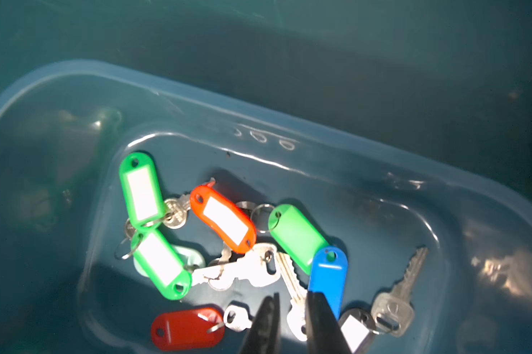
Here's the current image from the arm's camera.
Looking from the camera, on which side of the green-tagged key near <294, 233> would you fail to find the red-tagged key near <189, 329>, left or right?
=> right
Were this image turned on its side counterclockwise, would the red-tagged key near <189, 329> be shown above or below the green-tagged key near <294, 233>?
=> below
